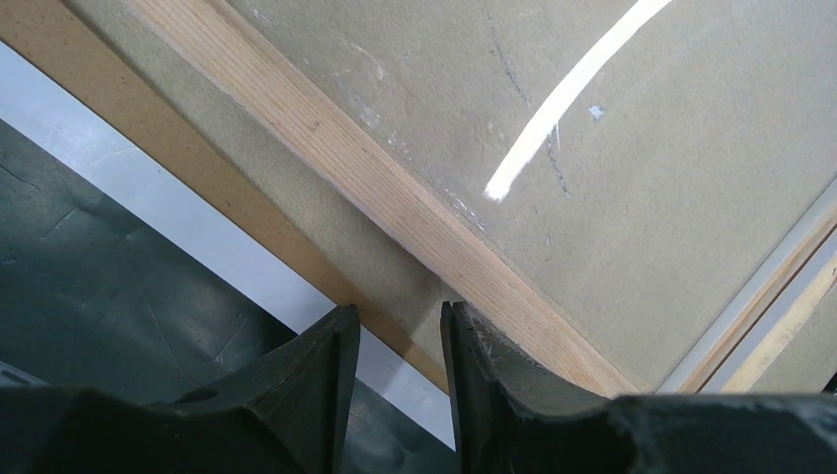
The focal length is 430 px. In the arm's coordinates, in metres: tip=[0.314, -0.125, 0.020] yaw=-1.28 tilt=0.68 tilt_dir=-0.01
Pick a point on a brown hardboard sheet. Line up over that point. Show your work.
Brown hardboard sheet: at (68, 53)
Going straight down, the gripper lands at: (398, 304)
Offset right in the image ≈ -0.089 m
Offset up in the image ≈ 0.079 m
Image right, in the arm's axes = (cos(yaw), sin(yaw)) = (cos(-1.28), sin(-1.28)) = (0.287, -0.958)
Image up, in the arm's axes = (-sin(yaw), cos(yaw)) = (0.958, 0.287)
Move = offset right × image right + offset up × image up = -0.089 × (0.287, -0.958) + 0.079 × (0.958, 0.287) = (0.050, 0.108) m
New position = tip + move = (0.314, -0.125) + (0.050, 0.108) = (0.364, -0.017) m
Length of the move = √(0.050² + 0.108²) = 0.119 m
Lined up before moving (within 0.02 m)? 0.119 ≥ 0.02, so no
